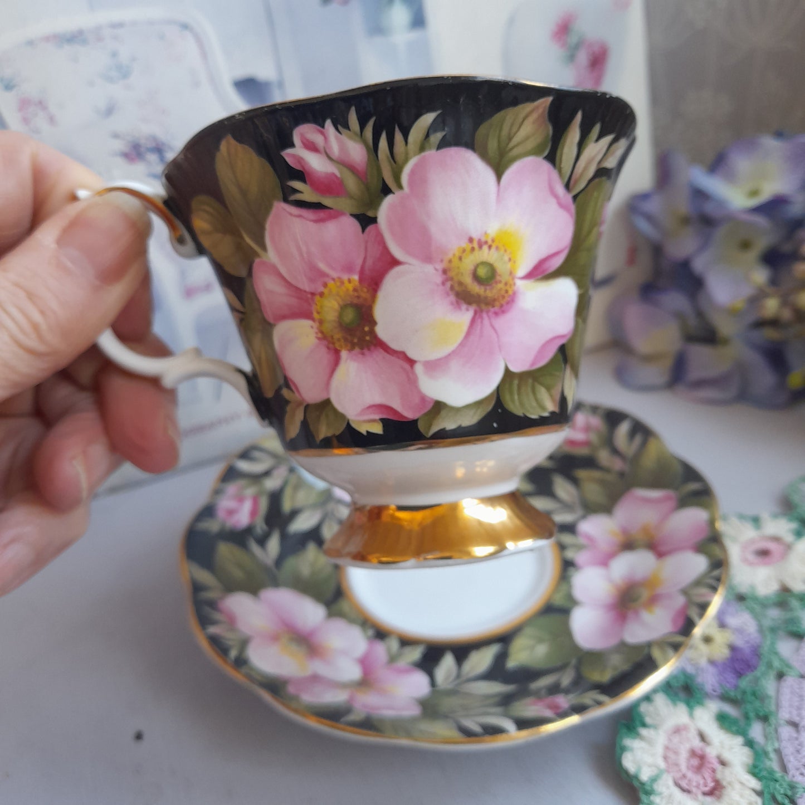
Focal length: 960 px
Which of these two is further from the camera: the saucer located at (471, 611), the teacup located at (405, 291)?
saucer
How much distance separates the camera from the spot at pixel (724, 276) in cm?
27.6
What is the depth value of the gold pedestal foot of teacup located at (439, 532) in cm?
18.5
How far does the spot at pixel (313, 489) lie from the point of view of this shot in cm?
26.3
Estimate the distance between the camera and the spot at pixel (400, 556). Answer in cm.
18.6
How far back from the lens is the spot at pixel (569, 177) in cm?
16.7
Estimate the real-world distance between the teacup located at (405, 291) and the saucer located at (471, 611). Answer in cm.
8.4
